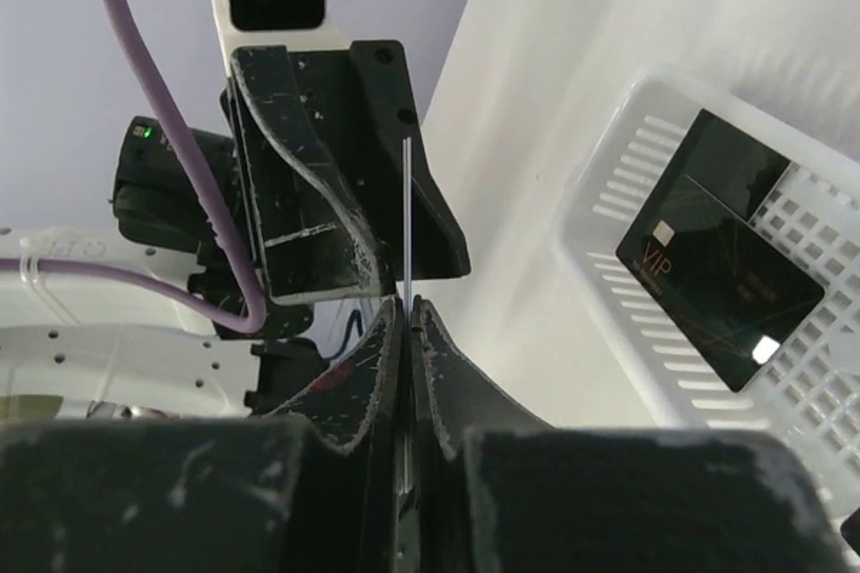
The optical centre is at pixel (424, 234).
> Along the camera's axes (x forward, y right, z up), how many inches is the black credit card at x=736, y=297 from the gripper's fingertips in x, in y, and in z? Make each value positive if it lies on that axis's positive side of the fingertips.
3.0, 5.1, -0.2
